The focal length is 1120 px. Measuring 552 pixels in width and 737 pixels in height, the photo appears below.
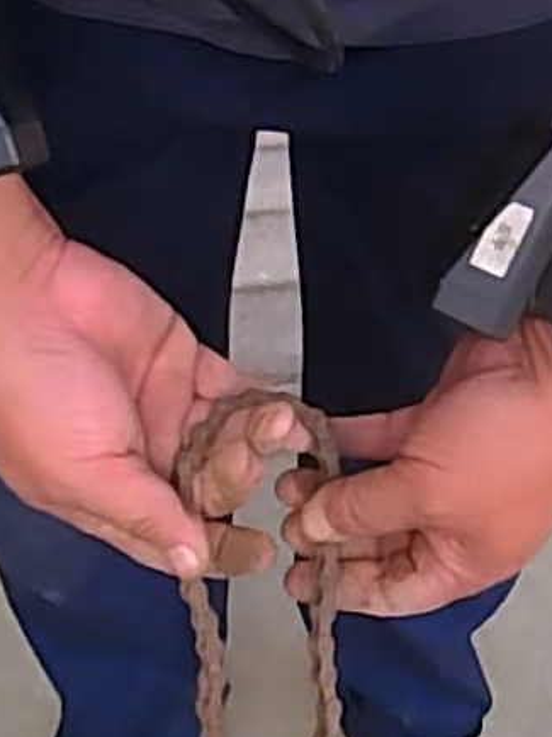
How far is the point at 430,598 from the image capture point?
41.7 centimetres

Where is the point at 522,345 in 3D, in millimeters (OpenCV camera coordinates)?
(87, -8, 387)

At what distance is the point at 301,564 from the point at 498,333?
0.425 feet

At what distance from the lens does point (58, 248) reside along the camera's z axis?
39.8 cm

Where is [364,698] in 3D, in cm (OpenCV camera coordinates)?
(7.3, 27.1, 90.0)

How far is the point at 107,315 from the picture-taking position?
40.4 cm

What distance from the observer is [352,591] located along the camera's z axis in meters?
0.434

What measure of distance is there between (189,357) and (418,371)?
0.611 feet

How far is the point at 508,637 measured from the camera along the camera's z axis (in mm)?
1022

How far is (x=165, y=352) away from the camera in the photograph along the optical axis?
428 mm

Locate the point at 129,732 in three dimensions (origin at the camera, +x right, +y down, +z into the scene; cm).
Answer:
(-10.4, 26.3, 80.1)

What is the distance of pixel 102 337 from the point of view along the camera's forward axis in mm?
403

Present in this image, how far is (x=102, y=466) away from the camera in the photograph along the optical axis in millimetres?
385

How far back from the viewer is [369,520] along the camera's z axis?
15.80 inches
